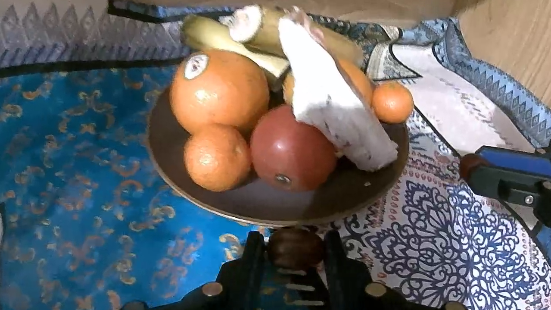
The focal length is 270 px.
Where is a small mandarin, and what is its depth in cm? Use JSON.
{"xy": [217, 157], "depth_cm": 12.9}
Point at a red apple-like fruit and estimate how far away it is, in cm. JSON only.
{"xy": [293, 148], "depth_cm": 13.0}
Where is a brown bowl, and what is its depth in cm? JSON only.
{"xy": [278, 202], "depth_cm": 14.7}
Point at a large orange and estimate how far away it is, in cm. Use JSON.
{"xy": [219, 90], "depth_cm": 14.0}
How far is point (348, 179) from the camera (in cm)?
16.4
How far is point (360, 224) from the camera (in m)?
0.157
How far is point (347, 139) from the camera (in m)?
0.127
